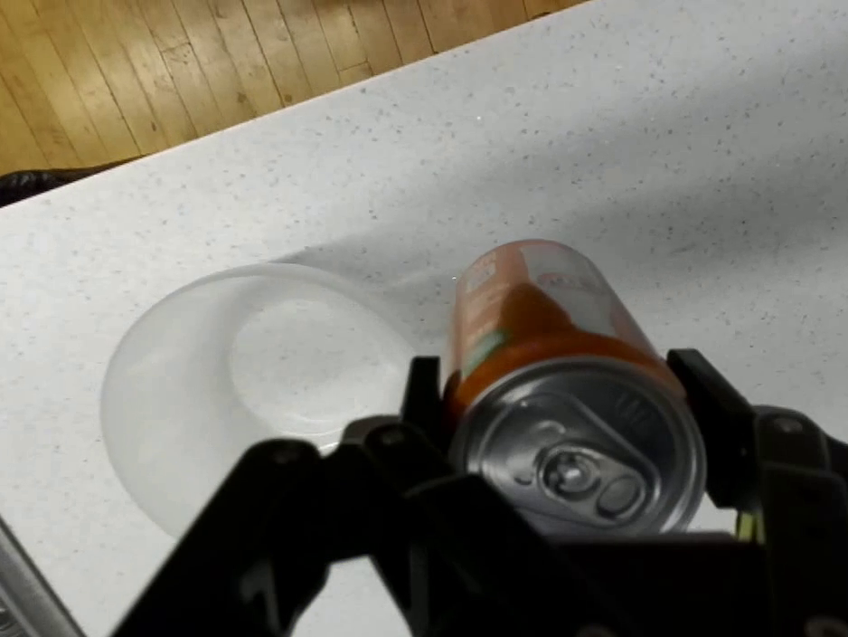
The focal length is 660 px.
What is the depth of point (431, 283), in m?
0.436
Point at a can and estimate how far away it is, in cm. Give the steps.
Location: (577, 432)
Edge pixels: (446, 401), (674, 378)
Apparent span = sqrt((674 - 446)**2 + (401 - 378)**2) = 229 px
Actual span ~ 4.6 cm
Distance from the camera = focal length * actual span / apparent span = 660 * 4.6 / 229 = 13.3 cm
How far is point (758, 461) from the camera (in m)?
0.115
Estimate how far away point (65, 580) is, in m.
0.528
